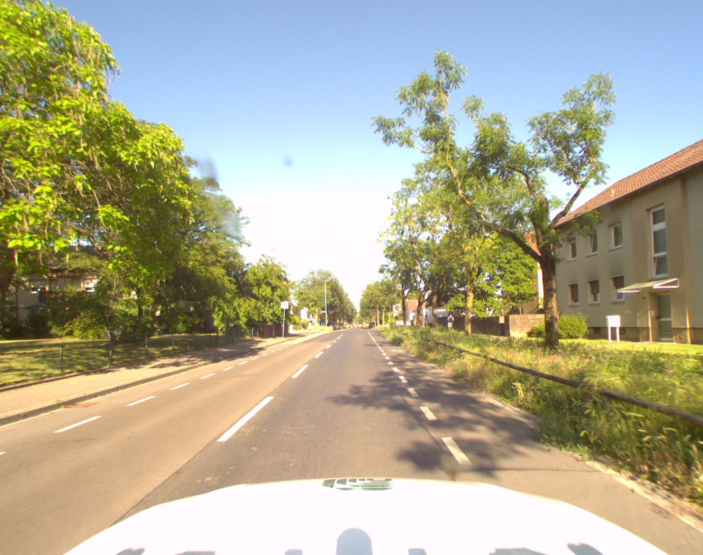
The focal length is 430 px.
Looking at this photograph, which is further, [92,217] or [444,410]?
[92,217]

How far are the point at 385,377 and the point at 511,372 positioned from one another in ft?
10.9

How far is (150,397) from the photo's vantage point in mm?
8719

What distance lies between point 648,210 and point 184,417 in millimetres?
21681

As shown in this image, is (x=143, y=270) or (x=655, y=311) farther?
(x=655, y=311)

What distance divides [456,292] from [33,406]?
124ft

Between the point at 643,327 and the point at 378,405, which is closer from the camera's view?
the point at 378,405

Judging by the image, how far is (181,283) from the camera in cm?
2008

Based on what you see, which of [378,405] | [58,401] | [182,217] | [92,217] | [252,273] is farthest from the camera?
[252,273]

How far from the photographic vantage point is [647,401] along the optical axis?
13.8 ft

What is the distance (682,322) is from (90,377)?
21.9 m

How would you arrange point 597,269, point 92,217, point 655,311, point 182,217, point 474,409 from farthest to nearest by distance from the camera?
point 597,269
point 655,311
point 182,217
point 92,217
point 474,409

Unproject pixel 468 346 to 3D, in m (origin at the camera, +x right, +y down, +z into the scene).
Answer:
(3.67, 2.18, 13.35)

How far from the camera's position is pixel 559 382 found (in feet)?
21.5

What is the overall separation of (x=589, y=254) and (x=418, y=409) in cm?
2222

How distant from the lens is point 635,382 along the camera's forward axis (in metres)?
4.74

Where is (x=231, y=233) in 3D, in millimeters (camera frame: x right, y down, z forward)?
(-10499, -3662, 37480)

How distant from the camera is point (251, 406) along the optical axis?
7.16 meters

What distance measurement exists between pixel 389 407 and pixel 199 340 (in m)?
23.4

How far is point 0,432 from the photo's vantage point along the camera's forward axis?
5996 millimetres

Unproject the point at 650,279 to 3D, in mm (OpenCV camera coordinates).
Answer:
(13620, 167, 19545)

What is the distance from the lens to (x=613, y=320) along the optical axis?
64.0 feet

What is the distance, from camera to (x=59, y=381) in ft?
34.9
